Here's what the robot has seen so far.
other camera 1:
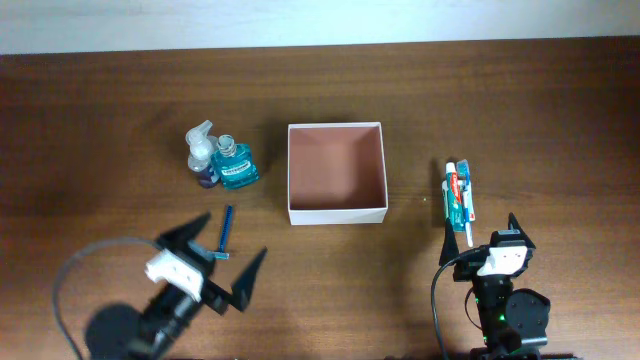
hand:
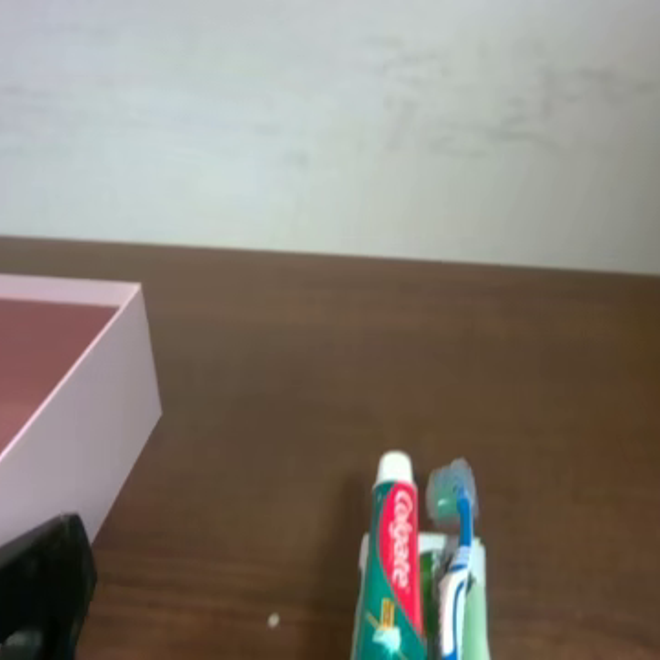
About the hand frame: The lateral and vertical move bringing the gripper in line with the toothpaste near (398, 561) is 1cm right and 11cm down.
